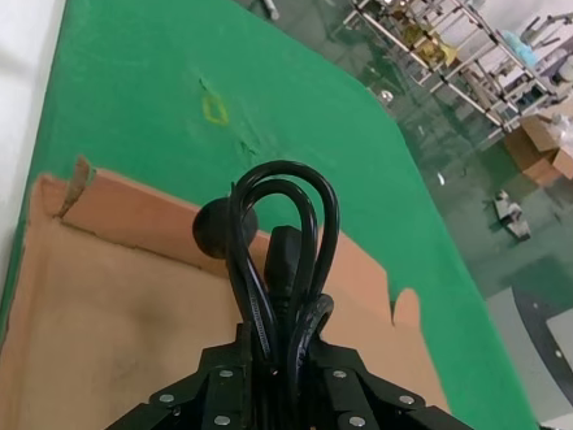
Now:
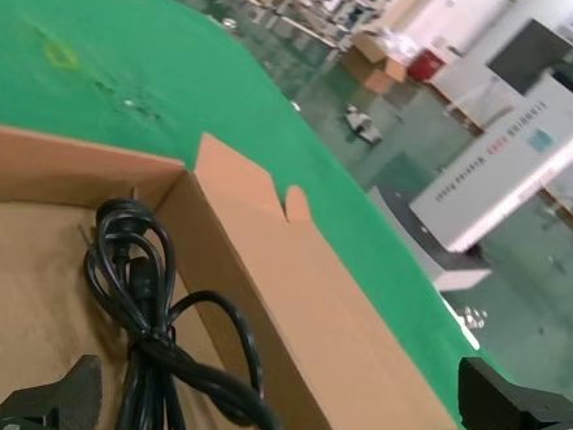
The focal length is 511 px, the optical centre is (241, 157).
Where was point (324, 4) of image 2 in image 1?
[498, 79]
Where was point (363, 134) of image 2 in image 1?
[509, 225]
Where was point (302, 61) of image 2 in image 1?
[459, 132]
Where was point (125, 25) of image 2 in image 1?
[282, 86]
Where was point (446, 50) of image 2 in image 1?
out of view
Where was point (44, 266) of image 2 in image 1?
[147, 317]
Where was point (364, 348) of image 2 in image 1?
out of view
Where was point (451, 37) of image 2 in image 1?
out of view
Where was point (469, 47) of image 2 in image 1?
out of view
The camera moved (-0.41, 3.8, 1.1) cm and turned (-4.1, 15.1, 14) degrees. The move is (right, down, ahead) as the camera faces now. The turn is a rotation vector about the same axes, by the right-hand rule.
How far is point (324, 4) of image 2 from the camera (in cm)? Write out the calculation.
Match in image 1: (498, 79)
Lens distortion: small
Without the rotation = (498, 79) rotated by (4.1, -15.1, -14) degrees = (322, 9)
Disparity in y = 9 − 4 = 5 px, too small to triangulate
Depth ≈ 556.9 cm
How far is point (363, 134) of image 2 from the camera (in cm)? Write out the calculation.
Match in image 1: (509, 225)
Lens distortion: small
Without the rotation = (509, 225) rotated by (4.1, -15.1, -14) degrees = (359, 139)
Disparity in y = 139 − 134 = 5 px, too small to triangulate
Depth ≈ 392.5 cm
